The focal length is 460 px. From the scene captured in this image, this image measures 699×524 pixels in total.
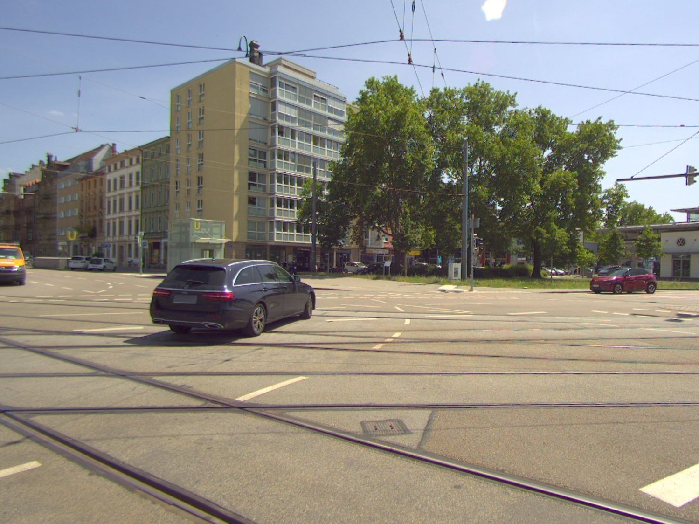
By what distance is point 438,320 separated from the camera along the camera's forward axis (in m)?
10.9

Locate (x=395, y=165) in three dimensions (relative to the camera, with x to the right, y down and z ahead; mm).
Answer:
(4540, -8986, 44481)

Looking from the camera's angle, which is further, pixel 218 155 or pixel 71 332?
pixel 218 155

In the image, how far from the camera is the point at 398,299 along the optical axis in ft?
54.4

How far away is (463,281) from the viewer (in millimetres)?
30498

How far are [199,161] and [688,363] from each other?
5626 cm

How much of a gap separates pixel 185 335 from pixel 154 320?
88 cm

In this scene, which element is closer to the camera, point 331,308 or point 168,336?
point 168,336

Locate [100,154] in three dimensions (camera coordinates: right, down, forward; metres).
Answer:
(-40.51, -16.83, 78.24)

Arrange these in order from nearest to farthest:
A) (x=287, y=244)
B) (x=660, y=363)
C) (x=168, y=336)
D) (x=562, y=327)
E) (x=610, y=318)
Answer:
1. (x=660, y=363)
2. (x=168, y=336)
3. (x=562, y=327)
4. (x=610, y=318)
5. (x=287, y=244)

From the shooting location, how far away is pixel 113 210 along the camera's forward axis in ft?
248

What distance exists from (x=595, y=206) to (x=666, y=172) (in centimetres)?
2590

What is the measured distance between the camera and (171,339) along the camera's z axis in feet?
26.8

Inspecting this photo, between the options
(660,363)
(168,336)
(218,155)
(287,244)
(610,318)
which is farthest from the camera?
(287,244)

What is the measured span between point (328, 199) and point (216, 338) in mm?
38808

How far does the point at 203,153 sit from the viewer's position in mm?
55815

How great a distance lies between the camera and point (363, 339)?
8.42 metres

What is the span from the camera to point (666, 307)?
14533 millimetres

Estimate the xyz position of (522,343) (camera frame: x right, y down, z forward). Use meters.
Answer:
(3.12, 1.41, 8.06)

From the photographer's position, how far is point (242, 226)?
52852 mm

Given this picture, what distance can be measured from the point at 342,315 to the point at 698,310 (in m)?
11.8

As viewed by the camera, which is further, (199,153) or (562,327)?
(199,153)

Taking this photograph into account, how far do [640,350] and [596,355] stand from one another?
89 centimetres
